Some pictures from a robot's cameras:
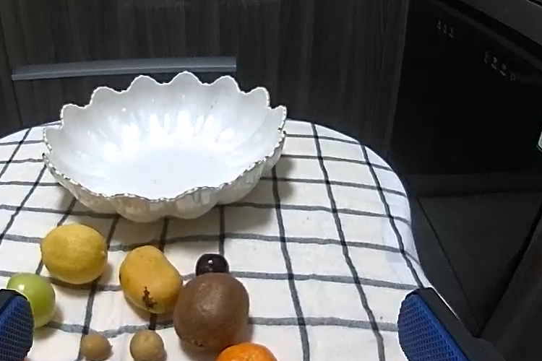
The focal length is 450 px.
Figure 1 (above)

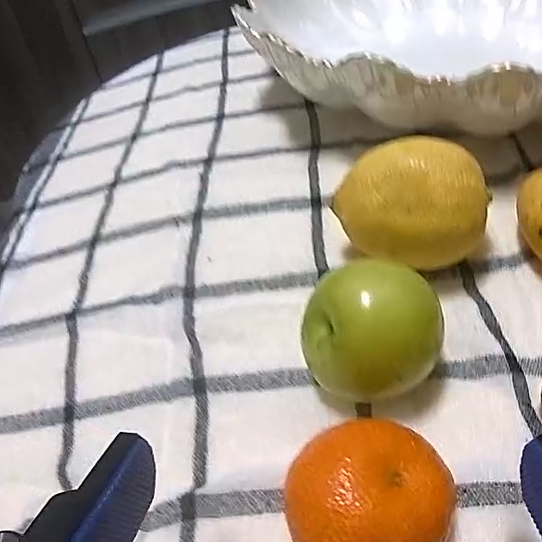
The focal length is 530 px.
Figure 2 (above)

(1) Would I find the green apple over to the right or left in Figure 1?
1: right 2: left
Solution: 2: left
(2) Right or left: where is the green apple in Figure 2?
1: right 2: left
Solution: 1: right
